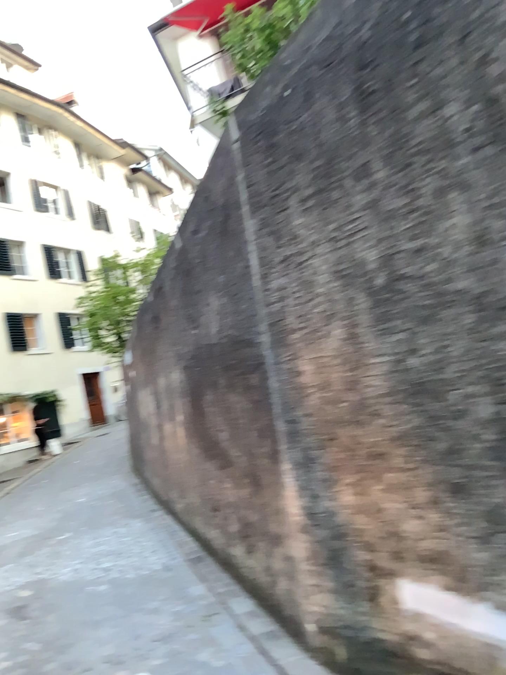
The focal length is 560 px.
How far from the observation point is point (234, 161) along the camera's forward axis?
3104mm

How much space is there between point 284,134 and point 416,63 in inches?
32.3

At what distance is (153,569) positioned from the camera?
15.2 feet

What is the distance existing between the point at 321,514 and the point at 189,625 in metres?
1.49

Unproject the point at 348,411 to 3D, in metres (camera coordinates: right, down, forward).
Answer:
(0.40, 0.34, 2.32)

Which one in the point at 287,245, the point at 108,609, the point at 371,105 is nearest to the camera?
the point at 371,105

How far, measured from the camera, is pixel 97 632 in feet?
11.8

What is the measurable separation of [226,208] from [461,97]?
5.67ft

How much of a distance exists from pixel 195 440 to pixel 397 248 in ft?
10.1

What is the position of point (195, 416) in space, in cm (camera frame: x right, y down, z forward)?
(-46, 70, 457)

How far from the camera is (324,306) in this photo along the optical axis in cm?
243

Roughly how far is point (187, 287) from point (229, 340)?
114cm

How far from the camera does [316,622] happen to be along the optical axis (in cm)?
260

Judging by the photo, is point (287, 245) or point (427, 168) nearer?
point (427, 168)

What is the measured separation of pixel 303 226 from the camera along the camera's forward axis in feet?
8.30

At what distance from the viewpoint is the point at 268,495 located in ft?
10.1

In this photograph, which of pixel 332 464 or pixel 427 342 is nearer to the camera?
pixel 427 342

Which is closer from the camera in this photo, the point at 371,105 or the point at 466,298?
the point at 466,298

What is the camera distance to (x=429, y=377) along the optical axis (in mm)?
1930

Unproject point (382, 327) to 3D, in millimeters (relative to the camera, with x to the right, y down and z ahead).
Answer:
(494, -12, 2123)

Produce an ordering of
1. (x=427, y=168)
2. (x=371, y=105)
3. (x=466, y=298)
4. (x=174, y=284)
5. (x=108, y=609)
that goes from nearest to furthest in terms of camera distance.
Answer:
1. (x=466, y=298)
2. (x=427, y=168)
3. (x=371, y=105)
4. (x=108, y=609)
5. (x=174, y=284)

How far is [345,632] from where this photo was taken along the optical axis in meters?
2.40

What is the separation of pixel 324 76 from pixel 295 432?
159cm
